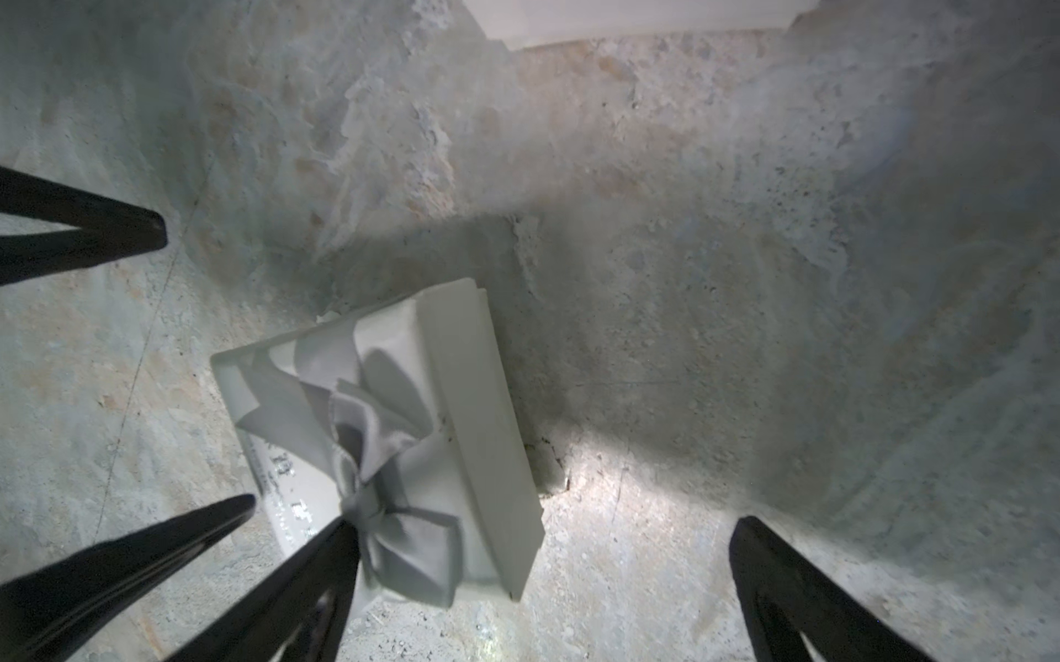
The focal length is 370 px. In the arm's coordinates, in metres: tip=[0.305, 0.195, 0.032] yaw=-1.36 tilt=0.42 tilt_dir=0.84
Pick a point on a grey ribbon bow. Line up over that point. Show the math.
Grey ribbon bow: pixel (374, 458)
Where the gripper would land: (564, 479)
Offset right in the picture ≈ -0.035 m
Offset up in the picture ≈ 0.023 m
Picture right, in the arm's axes = (cos(yaw), sin(yaw)) = (cos(-1.36), sin(-1.36)) = (0.209, -0.978)
Picture up, in the arm's axes = (-sin(yaw), cos(yaw)) = (0.978, 0.209)
Move = offset right × picture right + offset up × picture up = -0.035 × (0.209, -0.978) + 0.023 × (0.978, 0.209) = (0.015, 0.039) m
New position = tip + move = (0.305, 0.195) + (0.015, 0.039) = (0.320, 0.234) m
Distance to move = √(0.015² + 0.039²) = 0.042 m
Lined up before the move (within 0.02 m)? 0.042 ≥ 0.02, so no
